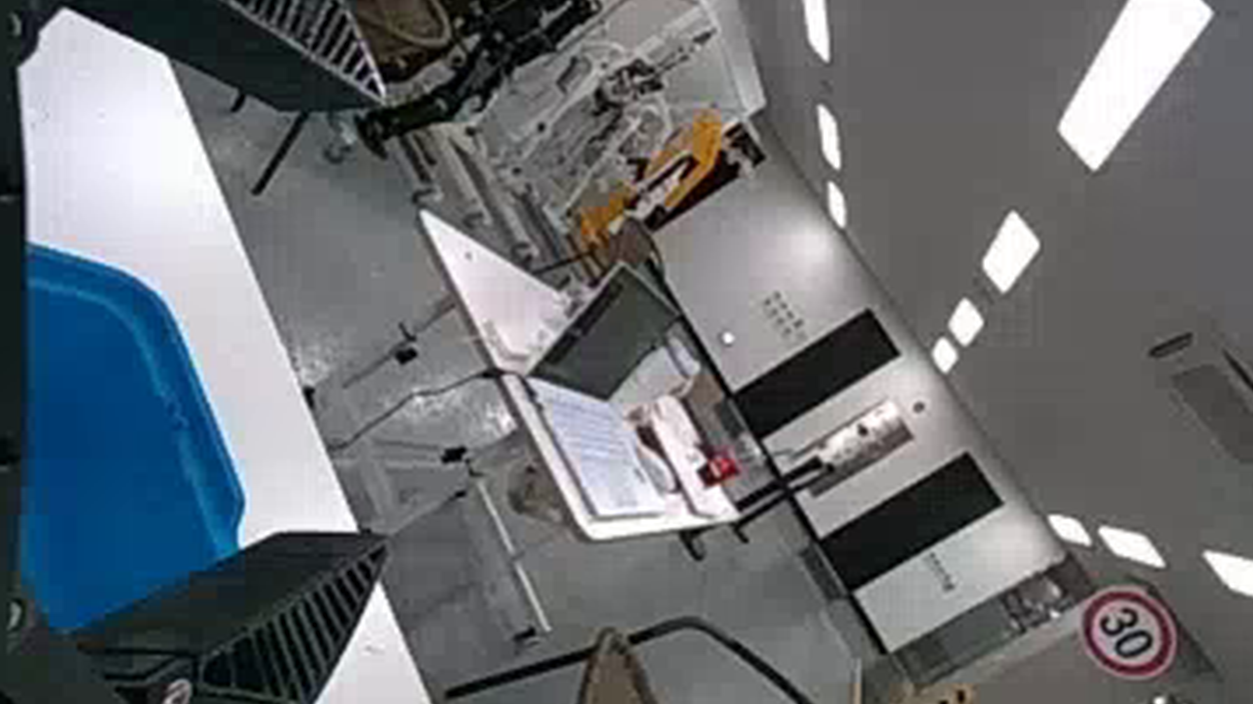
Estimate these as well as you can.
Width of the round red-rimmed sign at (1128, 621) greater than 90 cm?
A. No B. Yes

A

